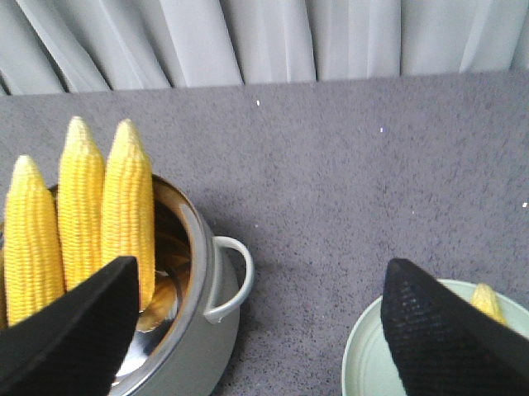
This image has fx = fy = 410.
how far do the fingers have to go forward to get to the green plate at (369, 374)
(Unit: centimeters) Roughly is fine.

19

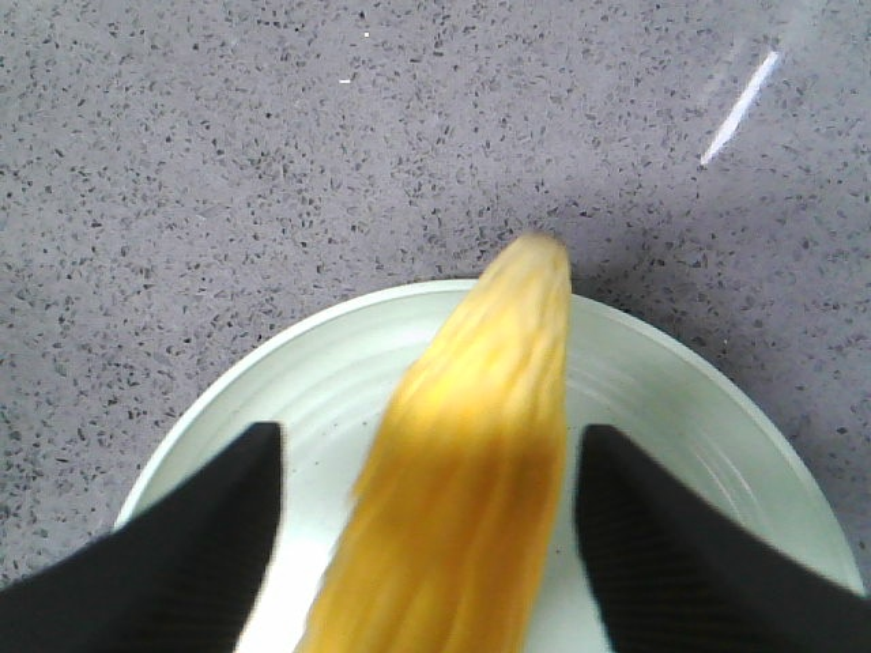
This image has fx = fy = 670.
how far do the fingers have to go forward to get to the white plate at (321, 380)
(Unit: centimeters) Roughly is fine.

7

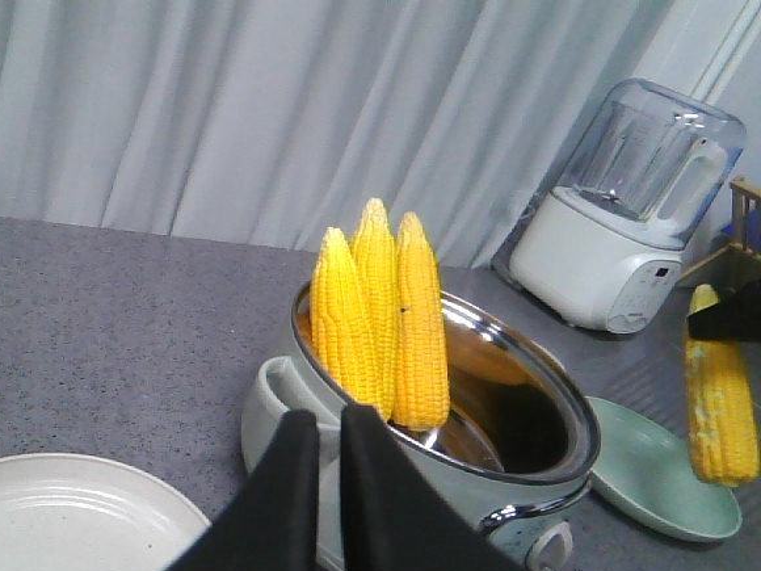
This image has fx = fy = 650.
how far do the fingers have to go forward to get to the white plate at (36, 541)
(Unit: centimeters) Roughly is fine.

20

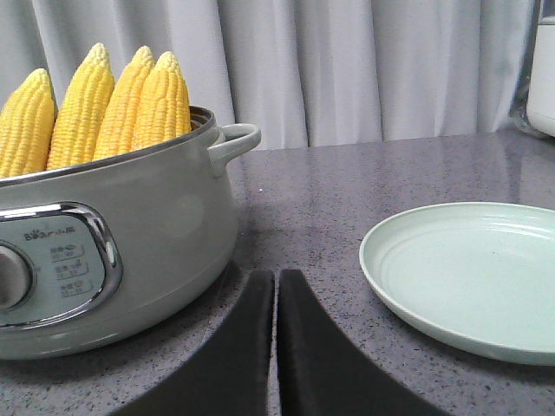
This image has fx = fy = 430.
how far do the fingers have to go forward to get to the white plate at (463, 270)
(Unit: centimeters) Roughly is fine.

19

